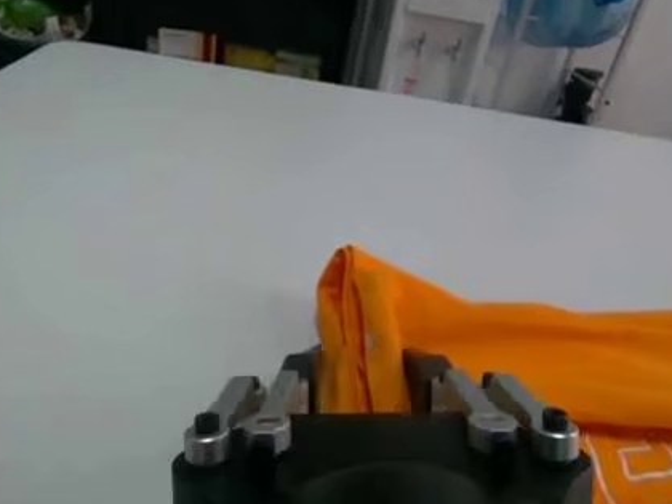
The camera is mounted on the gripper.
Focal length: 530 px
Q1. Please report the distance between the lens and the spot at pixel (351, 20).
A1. 1.67 m.

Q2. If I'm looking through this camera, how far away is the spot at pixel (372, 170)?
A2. 0.38 m.

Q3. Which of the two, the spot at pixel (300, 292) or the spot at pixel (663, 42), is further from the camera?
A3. The spot at pixel (663, 42).

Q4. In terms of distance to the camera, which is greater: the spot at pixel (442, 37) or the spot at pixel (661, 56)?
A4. The spot at pixel (661, 56).

